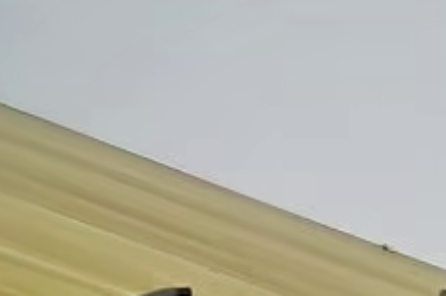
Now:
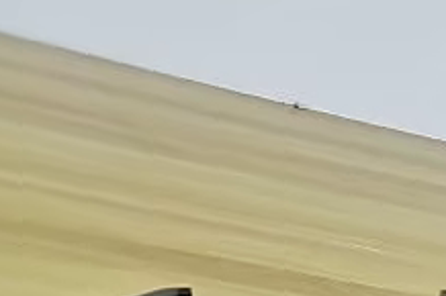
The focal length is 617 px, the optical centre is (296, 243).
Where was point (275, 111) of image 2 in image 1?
[367, 251]
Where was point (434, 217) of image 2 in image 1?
out of view
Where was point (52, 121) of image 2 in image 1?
[179, 247]
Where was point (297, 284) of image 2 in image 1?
out of view
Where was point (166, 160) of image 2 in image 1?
out of view
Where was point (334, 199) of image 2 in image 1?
out of view
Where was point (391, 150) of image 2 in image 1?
out of view
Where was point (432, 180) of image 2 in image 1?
out of view
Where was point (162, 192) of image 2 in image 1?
out of view
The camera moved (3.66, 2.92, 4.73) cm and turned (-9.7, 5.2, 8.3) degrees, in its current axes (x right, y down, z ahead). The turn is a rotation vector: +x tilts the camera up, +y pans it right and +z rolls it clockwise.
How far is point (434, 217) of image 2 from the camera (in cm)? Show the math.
In image 1: out of view, so can't triangulate
Depth by eye ≈ 55.1 cm
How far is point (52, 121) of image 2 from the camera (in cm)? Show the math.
In image 1: (179, 247)
Lens distortion: small
With the camera's turn undone = (179, 247) rotated by (9.7, -5.2, -8.3) degrees = (112, 163)
Disparity in x = 112 − 52 = 60 px
Pixels from centre = 112 − 296 = -184 px
Depth = (focal length × move right − pixels from centre × move ahead) / disparity = (617 × 3.66 − (-184) × 4.73) / 60 = (2258.22 − (-870.32)) / 60 = 3128.54 / 60 = 52.1 cm
